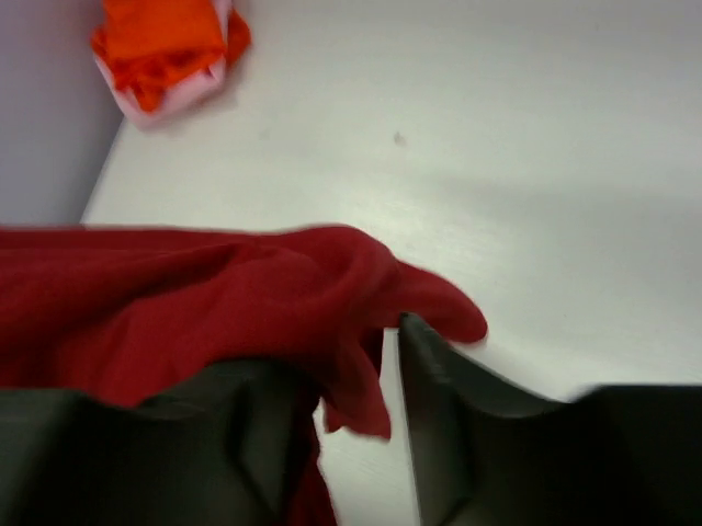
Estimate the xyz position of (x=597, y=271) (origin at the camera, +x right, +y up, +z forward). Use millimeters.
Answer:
(242, -10, 415)

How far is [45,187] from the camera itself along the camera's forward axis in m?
0.66

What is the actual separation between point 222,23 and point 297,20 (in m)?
0.11

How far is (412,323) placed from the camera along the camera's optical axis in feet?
0.42

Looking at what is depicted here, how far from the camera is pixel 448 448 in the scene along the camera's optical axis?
0.269 ft

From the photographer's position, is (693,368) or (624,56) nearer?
(693,368)

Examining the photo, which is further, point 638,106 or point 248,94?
point 248,94

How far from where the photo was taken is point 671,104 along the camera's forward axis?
1.389 ft

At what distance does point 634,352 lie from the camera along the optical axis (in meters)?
0.39

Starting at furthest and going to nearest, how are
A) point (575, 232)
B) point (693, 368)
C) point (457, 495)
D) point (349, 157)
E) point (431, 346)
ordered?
point (349, 157)
point (575, 232)
point (693, 368)
point (431, 346)
point (457, 495)

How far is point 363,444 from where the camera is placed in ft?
1.51

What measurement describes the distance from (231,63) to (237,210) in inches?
9.08

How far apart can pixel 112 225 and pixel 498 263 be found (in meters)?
0.59

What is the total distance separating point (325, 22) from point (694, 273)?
0.55 metres

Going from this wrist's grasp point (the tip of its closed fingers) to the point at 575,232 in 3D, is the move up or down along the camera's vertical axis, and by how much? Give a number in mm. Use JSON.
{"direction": "up", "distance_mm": 49}

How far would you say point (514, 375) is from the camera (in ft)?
1.38

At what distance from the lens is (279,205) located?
0.57 m

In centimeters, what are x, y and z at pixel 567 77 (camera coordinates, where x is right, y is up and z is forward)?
(24.2, 20.2, 46.9)

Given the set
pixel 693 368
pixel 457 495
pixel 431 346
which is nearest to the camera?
pixel 457 495

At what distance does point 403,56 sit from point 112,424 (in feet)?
1.94

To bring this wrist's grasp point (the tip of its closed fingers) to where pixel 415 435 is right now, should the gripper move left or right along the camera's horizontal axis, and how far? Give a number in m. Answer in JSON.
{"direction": "right", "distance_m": 0.020}

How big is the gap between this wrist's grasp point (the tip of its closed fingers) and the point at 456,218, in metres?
0.36

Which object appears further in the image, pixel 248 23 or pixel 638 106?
pixel 248 23

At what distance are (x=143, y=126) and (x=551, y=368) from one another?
2.195 ft

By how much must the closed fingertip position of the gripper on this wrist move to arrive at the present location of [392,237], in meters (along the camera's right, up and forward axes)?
(0.052, 0.049, 0.354)

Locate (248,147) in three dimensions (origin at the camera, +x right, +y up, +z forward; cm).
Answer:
(-14.1, 16.3, 61.6)

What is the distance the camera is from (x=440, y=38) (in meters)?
0.54
